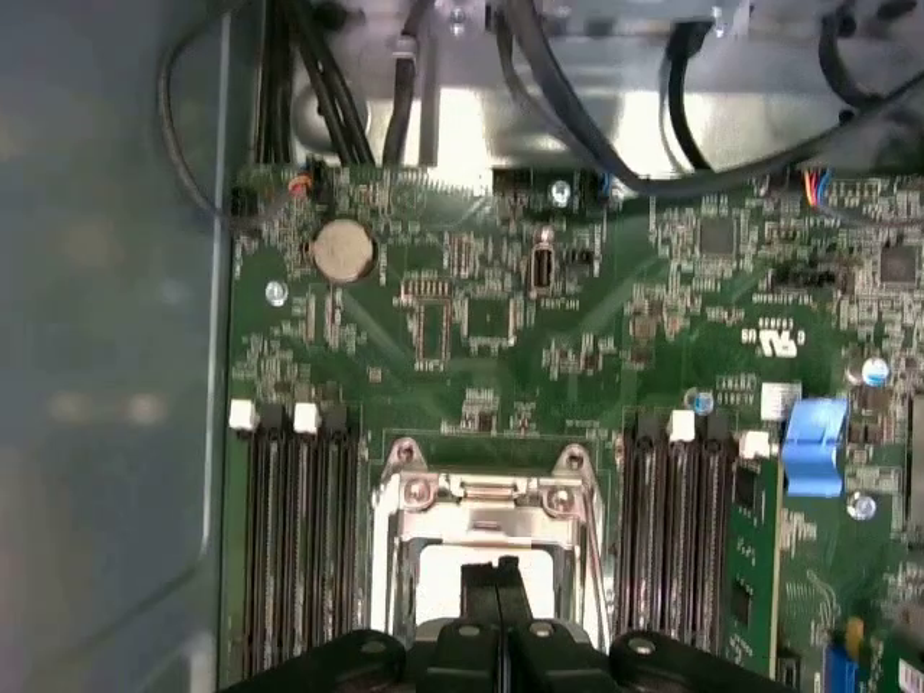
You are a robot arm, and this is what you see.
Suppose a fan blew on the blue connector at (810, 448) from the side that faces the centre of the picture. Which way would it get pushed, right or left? right
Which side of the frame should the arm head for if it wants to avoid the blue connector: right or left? left
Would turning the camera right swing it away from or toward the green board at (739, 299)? toward
